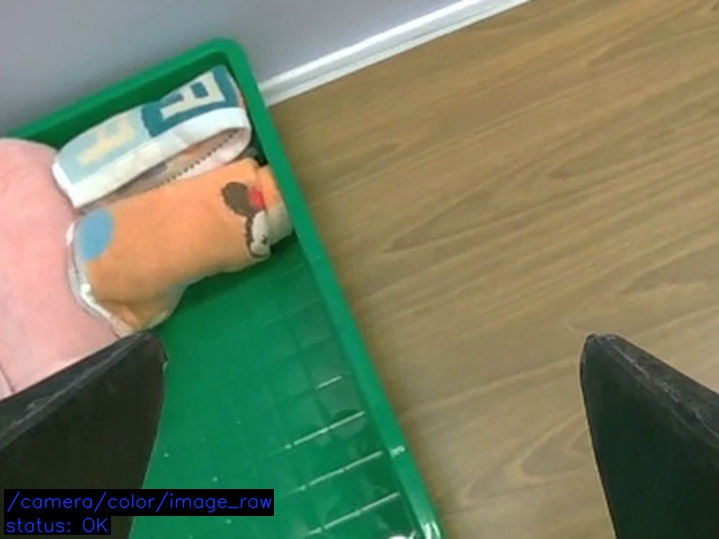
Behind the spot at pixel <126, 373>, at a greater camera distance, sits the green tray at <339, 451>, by three hundred forty-three millimetres.
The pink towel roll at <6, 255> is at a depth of four hundred eighty-two millimetres.
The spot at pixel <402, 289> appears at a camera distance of five hundred nine millimetres.
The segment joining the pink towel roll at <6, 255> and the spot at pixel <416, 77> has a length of three hundred two millimetres.
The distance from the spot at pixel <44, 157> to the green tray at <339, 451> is two hundred seventy-five millimetres.
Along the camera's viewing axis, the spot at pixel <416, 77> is five hundred sixty-three millimetres out.
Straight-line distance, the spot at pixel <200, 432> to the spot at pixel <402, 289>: one hundred sixty millimetres.
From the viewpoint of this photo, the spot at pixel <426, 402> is four hundred eighty millimetres away.
